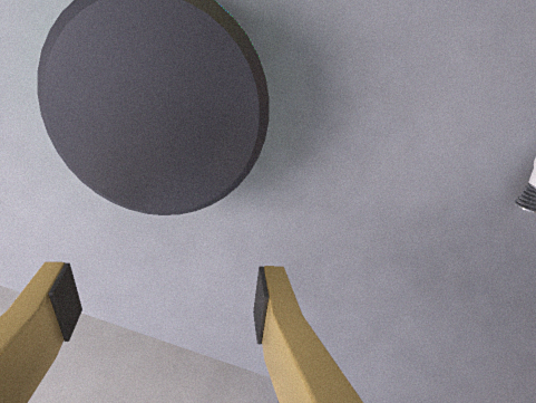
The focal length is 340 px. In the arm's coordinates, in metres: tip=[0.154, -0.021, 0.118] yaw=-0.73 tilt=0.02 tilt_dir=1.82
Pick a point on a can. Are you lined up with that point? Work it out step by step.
Can: at (153, 95)
Going straight down, the gripper lands at: (183, 201)
Error right in the image ~ -0.007 m
Error up in the image ~ 0.061 m
Image right, in the arm's axes = (cos(yaw), sin(yaw)) = (cos(-0.73), sin(-0.73)) = (0.745, -0.667)
Image up, in the arm's axes = (-sin(yaw), cos(yaw)) = (0.667, 0.745)
Move = error right * image right + error up * image up = -0.007 * (0.745, -0.667) + 0.061 * (0.667, 0.745) = (0.035, 0.050) m
New position = tip + move = (0.154, -0.021) + (0.035, 0.050) = (0.189, 0.029) m
Distance to move = sqrt(0.035**2 + 0.050**2) = 0.061 m
Lined up (within 0.02 m)? 0.061 >= 0.02, so no
